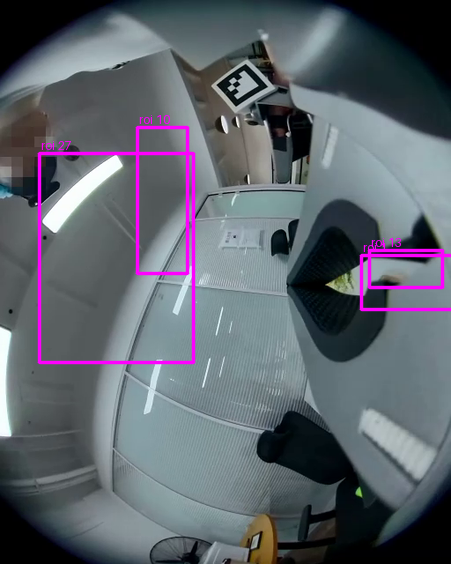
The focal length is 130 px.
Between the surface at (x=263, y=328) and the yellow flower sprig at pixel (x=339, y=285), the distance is 65.9 cm.
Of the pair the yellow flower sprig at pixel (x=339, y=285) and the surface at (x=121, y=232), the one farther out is the surface at (x=121, y=232).
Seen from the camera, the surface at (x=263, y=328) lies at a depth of 101.7 cm.
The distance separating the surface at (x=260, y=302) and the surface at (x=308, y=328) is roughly 109.6 cm.
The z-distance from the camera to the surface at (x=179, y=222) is 214.8 cm.
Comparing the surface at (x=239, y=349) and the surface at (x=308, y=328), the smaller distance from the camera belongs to the surface at (x=308, y=328).
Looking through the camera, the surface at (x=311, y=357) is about 6.7 cm away.
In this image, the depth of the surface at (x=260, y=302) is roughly 112.9 cm.
